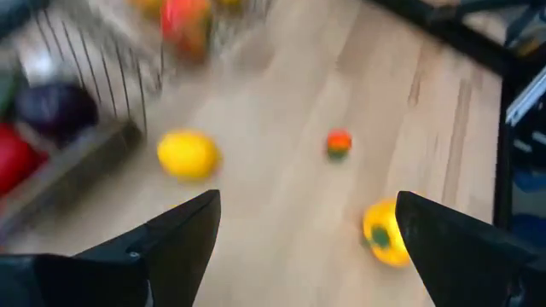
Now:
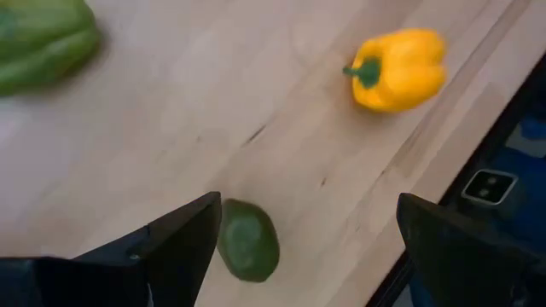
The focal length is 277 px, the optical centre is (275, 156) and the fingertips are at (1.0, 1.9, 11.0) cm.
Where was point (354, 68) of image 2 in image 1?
[368, 238]
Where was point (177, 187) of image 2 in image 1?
out of view
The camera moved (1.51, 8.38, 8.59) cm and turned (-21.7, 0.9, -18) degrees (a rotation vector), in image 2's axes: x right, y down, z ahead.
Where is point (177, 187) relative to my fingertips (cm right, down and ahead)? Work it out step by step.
Match in image 1: out of view, so can't triangulate
Depth by eye ≈ 25.2 cm
Right of the camera = (x − centre x) × depth / focal length = (177 − 275) × 25.2 / 277 = -8.9 cm
Down from the camera = (y − centre y) × depth / focal length = (187 − 156) × 25.2 / 277 = 2.8 cm
From the fingertips = (right, down, depth) − fingertips = (-8.9, 2.8, 25.2) − (1.0, 1.9, 11.0) = (-9.9, 0.9, 14.2) cm
Is that point where the fingertips would close? no
